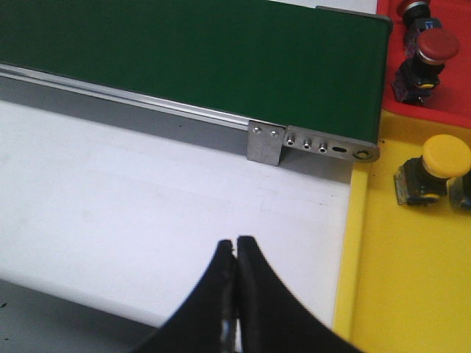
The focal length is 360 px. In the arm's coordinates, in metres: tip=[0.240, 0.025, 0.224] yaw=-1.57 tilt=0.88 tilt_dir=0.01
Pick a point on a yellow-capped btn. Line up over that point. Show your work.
Yellow-capped btn: pixel (421, 179)
Going straight down, the gripper lands at: (246, 334)
Error right in the image ≈ 0.153 m
Error up in the image ≈ 0.115 m
Image right, in the arm's axes = (cos(yaw), sin(yaw)) = (cos(-1.57), sin(-1.57)) = (0.001, -1.000)
Image up, in the arm's axes = (-sin(yaw), cos(yaw)) = (1.000, 0.001)
Move = error right * image right + error up * image up = 0.153 * (0.001, -1.000) + 0.115 * (1.000, 0.001) = (0.115, -0.153) m
Goal = tip + move = (0.240, 0.025) + (0.115, -0.153) = (0.355, -0.128) m
Distance to move = sqrt(0.115^2 + (-0.153)^2) = 0.191 m
Lined up to begin with (within 0.02 m)? 0.191 >= 0.02, so no
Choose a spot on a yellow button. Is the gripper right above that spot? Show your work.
Yellow button: pixel (447, 154)
Going straight down, the gripper lands at: (246, 334)
Error right in the image ≈ 0.161 m
Error up in the image ≈ 0.120 m
Image right, in the arm's axes = (cos(yaw), sin(yaw)) = (cos(-1.57), sin(-1.57)) = (0.001, -1.000)
Image up, in the arm's axes = (-sin(yaw), cos(yaw)) = (1.000, 0.001)
Move = error right * image right + error up * image up = 0.161 * (0.001, -1.000) + 0.120 * (1.000, 0.001) = (0.120, -0.161) m
Goal = tip + move = (0.240, 0.025) + (0.120, -0.161) = (0.360, -0.136) m
Distance to move = sqrt(0.120^2 + (-0.161)^2) = 0.201 m
Lined up (within 0.02 m)? 0.201 >= 0.02, so no
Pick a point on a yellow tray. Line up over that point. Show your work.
Yellow tray: pixel (405, 292)
Going straight down, the gripper lands at: (246, 334)
Error right in the image ≈ 0.136 m
Error up in the image ≈ 0.031 m
Image right, in the arm's axes = (cos(yaw), sin(yaw)) = (cos(-1.57), sin(-1.57)) = (0.001, -1.000)
Image up, in the arm's axes = (-sin(yaw), cos(yaw)) = (1.000, 0.001)
Move = error right * image right + error up * image up = 0.136 * (0.001, -1.000) + 0.031 * (1.000, 0.001) = (0.031, -0.136) m
Goal = tip + move = (0.240, 0.025) + (0.031, -0.136) = (0.271, -0.111) m
Distance to move = sqrt(0.031^2 + (-0.136)^2) = 0.139 m
Lined up to begin with (within 0.02 m)? 0.139 >= 0.02, so no
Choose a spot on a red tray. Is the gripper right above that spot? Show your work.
Red tray: pixel (449, 104)
Going straight down, the gripper lands at: (246, 334)
Error right in the image ≈ 0.228 m
Error up in the image ≈ 0.227 m
Image right, in the arm's axes = (cos(yaw), sin(yaw)) = (cos(-1.57), sin(-1.57)) = (0.001, -1.000)
Image up, in the arm's axes = (-sin(yaw), cos(yaw)) = (1.000, 0.001)
Move = error right * image right + error up * image up = 0.228 * (0.001, -1.000) + 0.227 * (1.000, 0.001) = (0.227, -0.228) m
Goal = tip + move = (0.240, 0.025) + (0.227, -0.228) = (0.467, -0.203) m
Distance to move = sqrt(0.227^2 + (-0.228)^2) = 0.322 m
Lined up (within 0.02 m)? 0.322 >= 0.02, so no
